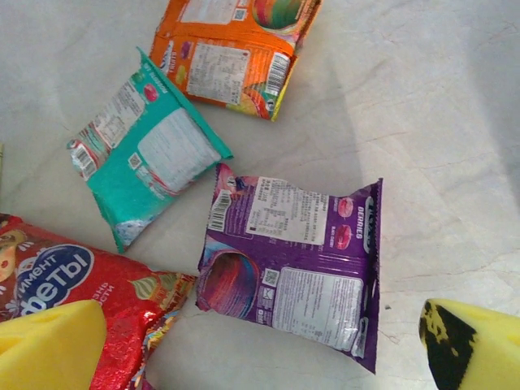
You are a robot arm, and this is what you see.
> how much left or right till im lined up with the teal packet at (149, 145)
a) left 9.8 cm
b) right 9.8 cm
a) left 9.8 cm
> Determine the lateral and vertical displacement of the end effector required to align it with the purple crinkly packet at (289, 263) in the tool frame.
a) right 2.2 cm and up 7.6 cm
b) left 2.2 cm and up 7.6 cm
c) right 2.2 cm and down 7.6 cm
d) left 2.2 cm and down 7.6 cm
c) right 2.2 cm and down 7.6 cm
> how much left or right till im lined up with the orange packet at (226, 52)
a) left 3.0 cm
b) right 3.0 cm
a) left 3.0 cm
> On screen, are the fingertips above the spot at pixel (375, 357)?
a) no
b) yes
b) yes
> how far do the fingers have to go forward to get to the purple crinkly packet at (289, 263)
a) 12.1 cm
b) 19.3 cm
a) 12.1 cm
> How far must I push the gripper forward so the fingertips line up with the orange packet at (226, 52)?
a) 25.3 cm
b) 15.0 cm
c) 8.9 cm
a) 25.3 cm
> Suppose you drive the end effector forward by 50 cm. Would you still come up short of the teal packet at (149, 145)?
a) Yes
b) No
b) No
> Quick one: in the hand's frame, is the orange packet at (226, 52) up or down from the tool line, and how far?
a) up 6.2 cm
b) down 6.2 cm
a) up 6.2 cm
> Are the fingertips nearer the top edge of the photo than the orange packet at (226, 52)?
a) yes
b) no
b) no
